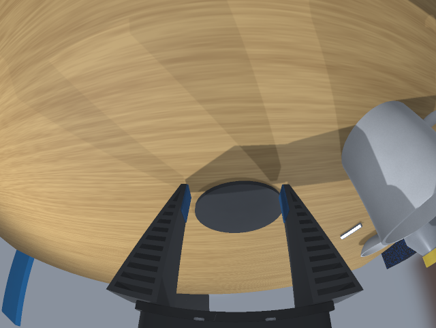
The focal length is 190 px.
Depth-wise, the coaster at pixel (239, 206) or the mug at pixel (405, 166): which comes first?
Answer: mug
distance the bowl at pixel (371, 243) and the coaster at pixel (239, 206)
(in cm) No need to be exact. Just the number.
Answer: 32
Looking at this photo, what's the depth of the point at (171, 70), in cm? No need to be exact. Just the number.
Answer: 9
